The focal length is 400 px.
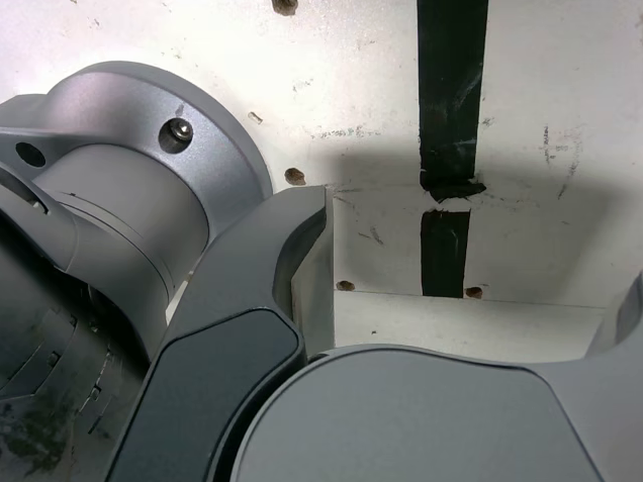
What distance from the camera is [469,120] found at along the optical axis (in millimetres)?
129

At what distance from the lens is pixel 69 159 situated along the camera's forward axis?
144mm

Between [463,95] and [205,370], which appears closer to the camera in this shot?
[205,370]

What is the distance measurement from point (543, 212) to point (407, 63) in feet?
0.249

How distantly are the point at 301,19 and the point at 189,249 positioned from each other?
0.305 feet

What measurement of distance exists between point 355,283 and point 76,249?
0.122m

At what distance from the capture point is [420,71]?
0.399 feet

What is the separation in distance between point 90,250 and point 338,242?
0.098 metres

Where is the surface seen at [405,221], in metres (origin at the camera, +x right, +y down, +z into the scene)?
(0.035, -0.008, 0.163)

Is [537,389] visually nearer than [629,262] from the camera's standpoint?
Yes

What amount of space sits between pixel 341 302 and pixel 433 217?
7.3cm

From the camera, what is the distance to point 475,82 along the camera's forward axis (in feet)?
0.396

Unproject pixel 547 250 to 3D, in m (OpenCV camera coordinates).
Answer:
(0.091, 0.004, 0.158)

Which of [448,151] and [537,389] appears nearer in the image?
[537,389]

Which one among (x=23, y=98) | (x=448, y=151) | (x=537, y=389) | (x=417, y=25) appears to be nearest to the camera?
(x=537, y=389)

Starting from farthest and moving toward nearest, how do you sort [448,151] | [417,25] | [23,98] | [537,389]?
1. [23,98]
2. [448,151]
3. [417,25]
4. [537,389]

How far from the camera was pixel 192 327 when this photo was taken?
0.073 meters

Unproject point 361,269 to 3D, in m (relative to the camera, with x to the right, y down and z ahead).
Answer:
(0.019, 0.013, 0.188)

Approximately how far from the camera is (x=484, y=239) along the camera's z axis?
161mm

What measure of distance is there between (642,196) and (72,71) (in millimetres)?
211

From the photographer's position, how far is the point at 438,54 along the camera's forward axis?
0.117 metres

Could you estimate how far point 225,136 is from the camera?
14.3cm

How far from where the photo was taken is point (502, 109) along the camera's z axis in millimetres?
124
